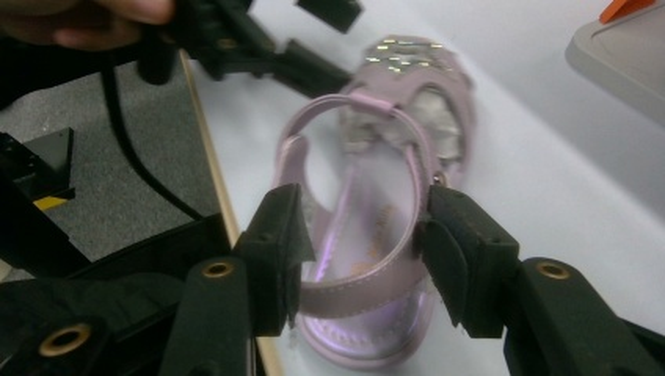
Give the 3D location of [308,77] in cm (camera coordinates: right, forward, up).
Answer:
(-1.2, 17.5, 5.7)

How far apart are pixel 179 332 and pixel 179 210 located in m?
1.048

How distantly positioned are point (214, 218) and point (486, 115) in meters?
0.329

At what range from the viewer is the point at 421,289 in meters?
0.136

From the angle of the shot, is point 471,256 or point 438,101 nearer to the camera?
point 471,256

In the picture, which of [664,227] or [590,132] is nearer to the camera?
[664,227]

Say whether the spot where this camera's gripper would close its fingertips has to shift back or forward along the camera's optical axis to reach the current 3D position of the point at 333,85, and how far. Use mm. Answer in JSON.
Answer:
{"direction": "forward", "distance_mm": 64}

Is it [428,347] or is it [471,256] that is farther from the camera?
[428,347]

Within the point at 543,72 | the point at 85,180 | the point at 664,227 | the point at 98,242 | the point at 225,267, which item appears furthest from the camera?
the point at 85,180

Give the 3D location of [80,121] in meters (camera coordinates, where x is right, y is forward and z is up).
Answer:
(-0.965, 1.300, 0.256)

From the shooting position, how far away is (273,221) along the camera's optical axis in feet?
0.260

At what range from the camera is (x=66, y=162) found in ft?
3.801

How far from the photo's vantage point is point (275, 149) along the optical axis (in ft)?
0.679

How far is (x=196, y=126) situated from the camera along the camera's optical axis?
1.198 meters

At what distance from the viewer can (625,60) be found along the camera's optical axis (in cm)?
20.0

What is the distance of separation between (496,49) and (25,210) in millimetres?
460

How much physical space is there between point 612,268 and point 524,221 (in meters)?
0.038

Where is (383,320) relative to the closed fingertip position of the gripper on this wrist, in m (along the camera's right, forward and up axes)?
(0.011, 0.017, -0.044)

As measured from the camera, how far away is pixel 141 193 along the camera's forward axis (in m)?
1.062

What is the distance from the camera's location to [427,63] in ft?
0.536

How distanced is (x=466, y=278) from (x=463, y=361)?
0.077 meters

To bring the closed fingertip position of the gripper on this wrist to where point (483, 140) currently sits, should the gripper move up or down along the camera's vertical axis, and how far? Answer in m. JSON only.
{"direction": "up", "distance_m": 0.033}

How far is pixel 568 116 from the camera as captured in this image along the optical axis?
193 mm

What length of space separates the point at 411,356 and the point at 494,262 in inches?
2.67

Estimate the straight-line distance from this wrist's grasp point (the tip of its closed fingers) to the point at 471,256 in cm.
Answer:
4.5

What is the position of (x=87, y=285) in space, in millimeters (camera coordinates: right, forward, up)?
(-221, 305, -88)

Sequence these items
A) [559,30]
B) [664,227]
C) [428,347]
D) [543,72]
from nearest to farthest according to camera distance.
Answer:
1. [428,347]
2. [664,227]
3. [543,72]
4. [559,30]
